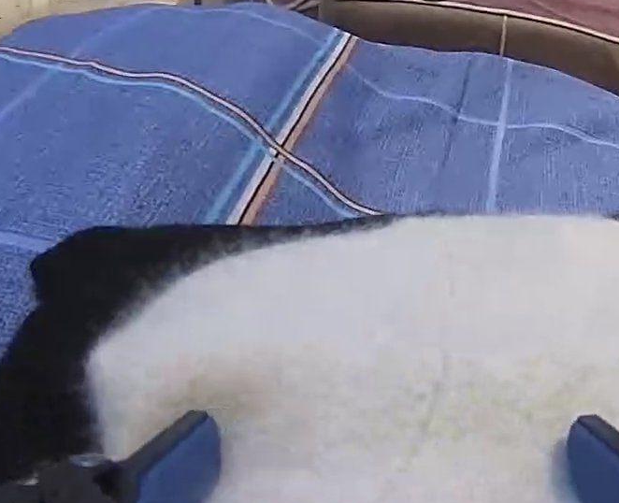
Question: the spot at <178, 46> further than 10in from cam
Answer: yes

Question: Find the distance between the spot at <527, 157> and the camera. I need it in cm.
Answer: around 56.6cm

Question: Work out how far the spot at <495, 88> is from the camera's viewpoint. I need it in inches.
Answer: around 25.7in

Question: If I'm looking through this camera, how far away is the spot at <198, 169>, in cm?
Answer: around 43.8cm

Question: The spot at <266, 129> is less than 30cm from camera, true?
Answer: no

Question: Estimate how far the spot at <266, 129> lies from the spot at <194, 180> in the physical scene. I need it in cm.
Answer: around 9.6cm

